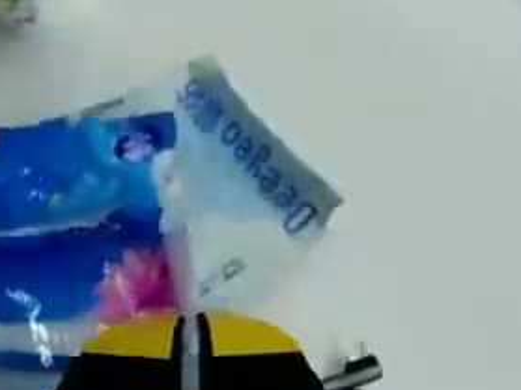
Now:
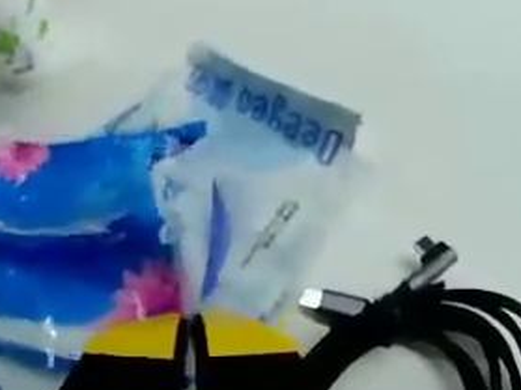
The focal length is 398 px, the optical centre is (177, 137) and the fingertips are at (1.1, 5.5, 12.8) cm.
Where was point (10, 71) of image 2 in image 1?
[10, 18]
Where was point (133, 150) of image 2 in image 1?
[98, 151]
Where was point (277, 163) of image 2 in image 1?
[242, 210]
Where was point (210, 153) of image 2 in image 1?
[178, 174]
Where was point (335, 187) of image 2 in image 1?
[292, 256]
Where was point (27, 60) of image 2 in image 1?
[30, 12]
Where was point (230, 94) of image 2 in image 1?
[219, 121]
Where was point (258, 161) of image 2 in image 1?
[224, 200]
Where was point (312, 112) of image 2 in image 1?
[293, 177]
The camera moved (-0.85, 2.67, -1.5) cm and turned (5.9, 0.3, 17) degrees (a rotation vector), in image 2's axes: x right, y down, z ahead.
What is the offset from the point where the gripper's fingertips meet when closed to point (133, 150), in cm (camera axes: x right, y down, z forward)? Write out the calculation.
In image 1: (98, 151)
Lens distortion: small
With the camera's turn undone = (98, 151) rotated by (-5.9, -0.3, -17) degrees = (109, 215)
Shift in y = 215 - 150 = 65 px
Pixels from centre = 215 - 137 = 78 px
Depth = (focal length · move down - pixels from centre · move ahead) / shift = (398 · 2.67 - 78 · (-1.5)) / 65 = (1062.66 - (-117)) / 65 = 1179.66 / 65 = 18.1 cm
Right of the camera = (x - centre x) · depth / focal length = (133 - 177) · 18.1 / 398 = -2.0 cm
Down from the camera = (y - centre y) · depth / focal length = (150 - 137) · 18.1 / 398 = 0.6 cm
Offset = (right, down, depth) - fingertips = (-2.0, 0.6, 18.1) - (1.1, 5.5, 12.8) = (-3.1, -4.9, 5.3) cm
Between the fingers? no
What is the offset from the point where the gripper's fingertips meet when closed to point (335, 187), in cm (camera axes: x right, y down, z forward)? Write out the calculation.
In image 1: (292, 256)
Lens distortion: small
With the camera's turn undone = (292, 256) rotated by (-5.9, -0.3, -17) degrees = (330, 261)
Shift in y = 261 - 187 = 74 px
Pixels from centre = 261 - 137 = 124 px
Depth = (focal length · move down - pixels from centre · move ahead) / shift = (398 · 2.67 - 124 · (-1.5)) / 74 = (1062.66 - (-186)) / 74 = 1248.66 / 74 = 16.9 cm
Right of the camera ≈ 7.1 cm
Down from the camera ≈ 2.3 cm
Offset = (right, down, depth) - fingertips = (7.1, 2.3, 16.9) - (1.1, 5.5, 12.8) = (6.0, -3.2, 4.1) cm
Between the fingers? no
